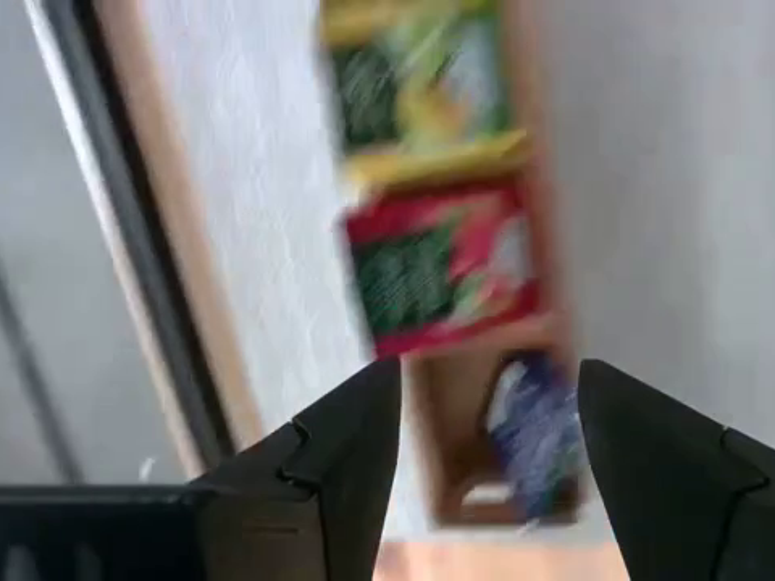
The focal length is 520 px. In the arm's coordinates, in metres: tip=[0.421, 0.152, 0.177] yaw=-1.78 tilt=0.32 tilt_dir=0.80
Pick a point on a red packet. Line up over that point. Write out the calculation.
Red packet: pixel (446, 267)
Where the gripper would land: (561, 275)
Error right in the image ≈ -0.048 m
Error up in the image ≈ 0.008 m
Image right, in the arm's axes = (cos(yaw), sin(yaw)) = (cos(-1.78), sin(-1.78)) = (-0.208, -0.978)
Image up, in the arm's axes = (-sin(yaw), cos(yaw)) = (0.978, -0.208)
Move = error right × image right + error up × image up = -0.048 × (-0.208, -0.978) + 0.008 × (0.978, -0.208) = (0.018, 0.045) m
Target = tip + move = (0.421, 0.152) + (0.018, 0.045) = (0.439, 0.197) m
Distance to move = √(0.018² + 0.045²) = 0.048 m
Already lined up (within 0.02 m)? 0.048 ≥ 0.02, so no
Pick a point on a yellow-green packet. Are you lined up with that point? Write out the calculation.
Yellow-green packet: pixel (404, 84)
Where the gripper would land: (561, 275)
Error right in the image ≈ -0.060 m
Error up in the image ≈ 0.083 m
Image right, in the arm's axes = (cos(yaw), sin(yaw)) = (cos(-1.78), sin(-1.78)) = (-0.208, -0.978)
Image up, in the arm's axes = (-sin(yaw), cos(yaw)) = (0.978, -0.208)
Move = error right × image right + error up × image up = -0.060 × (-0.208, -0.978) + 0.083 × (0.978, -0.208) = (0.094, 0.041) m
Target = tip + move = (0.421, 0.152) + (0.094, 0.041) = (0.515, 0.193) m
Distance to move = √(0.094² + 0.041²) = 0.103 m
Lined up (within 0.02 m)? 0.103 ≥ 0.02, so no
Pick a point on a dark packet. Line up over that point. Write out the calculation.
Dark packet: pixel (533, 434)
Where the gripper would land: (561, 275)
Error right in the image ≈ -0.006 m
Error up in the image ≈ -0.067 m
Image right, in the arm's axes = (cos(yaw), sin(yaw)) = (cos(-1.78), sin(-1.78)) = (-0.208, -0.978)
Image up, in the arm's axes = (-sin(yaw), cos(yaw)) = (0.978, -0.208)
Move = error right × image right + error up × image up = -0.006 × (-0.208, -0.978) + (-0.067) × (0.978, -0.208) = (-0.064, 0.020) m
Target = tip + move = (0.421, 0.152) + (-0.064, 0.020) = (0.357, 0.172) m
Distance to move = √((-0.064)² + 0.020²) = 0.067 m
Already lined up (within 0.02 m)? 0.067 ≥ 0.02, so no
